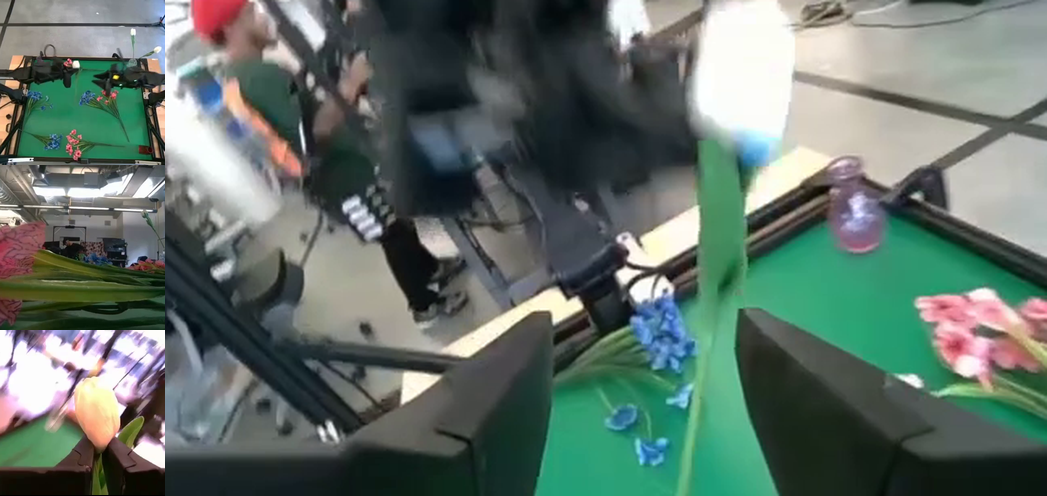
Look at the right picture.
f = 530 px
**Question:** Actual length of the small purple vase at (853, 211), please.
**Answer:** About 11.0 centimetres.

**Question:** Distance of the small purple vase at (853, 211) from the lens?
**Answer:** About 57.7 centimetres.

